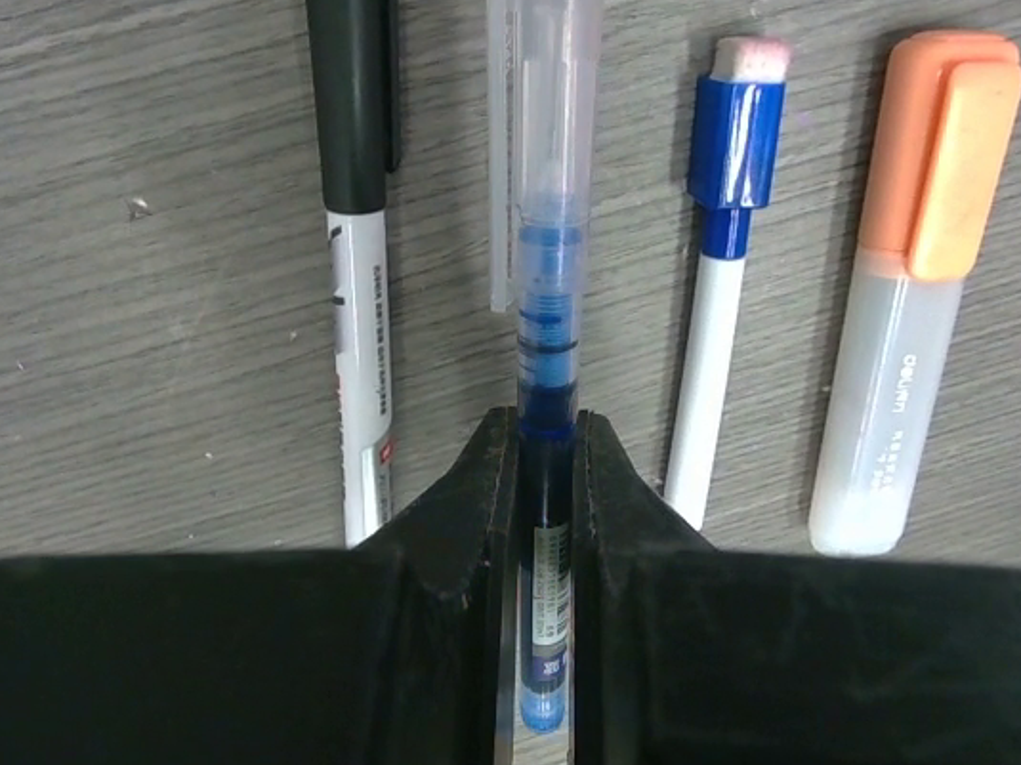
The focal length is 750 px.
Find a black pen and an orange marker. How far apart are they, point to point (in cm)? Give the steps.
Black pen: at (355, 206), depth ≈ 12.8 cm
Orange marker: at (913, 283), depth ≈ 14.8 cm
Difference across the image ≈ 10.6 cm
Depth difference = 14.8 - 12.8 = 2.0 cm
Straight-line distance = sqrt(difference across the image^2 + depth difference^2) = sqrt(10.6^2 + 2.0^2) = 10.8 cm
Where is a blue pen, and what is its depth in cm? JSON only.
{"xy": [726, 264], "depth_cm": 14.5}
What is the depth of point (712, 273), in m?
0.15
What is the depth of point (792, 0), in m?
0.14
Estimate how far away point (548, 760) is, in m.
0.21
